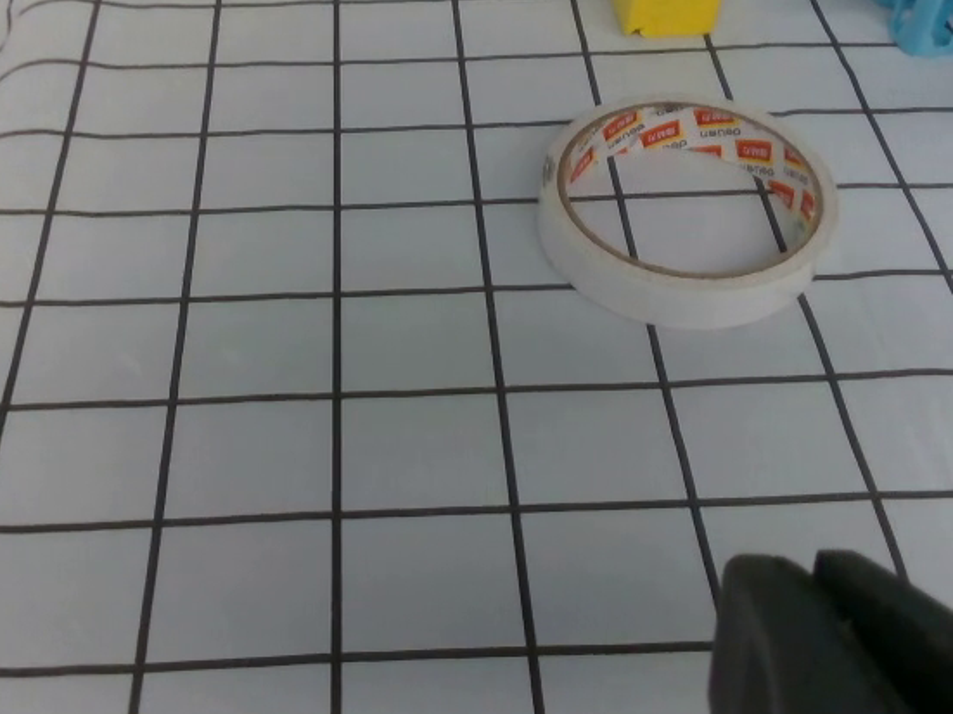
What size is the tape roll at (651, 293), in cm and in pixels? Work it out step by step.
Physical span ≈ 9.5 cm
Edge pixels: (540, 212), (836, 212)
Span in the image = 836 - 540 = 296 px
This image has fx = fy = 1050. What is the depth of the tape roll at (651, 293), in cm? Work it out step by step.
Distance = focal length * physical span / span in the image = 1050 * 9.5 / 296 = 33.7 cm
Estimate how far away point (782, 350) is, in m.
0.33
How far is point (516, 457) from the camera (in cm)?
30.8
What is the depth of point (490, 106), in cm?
41.2
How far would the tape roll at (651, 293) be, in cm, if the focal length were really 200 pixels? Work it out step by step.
Distance = focal length * physical span / span in the image = 200 * 9.5 / 296 = 6.4 cm
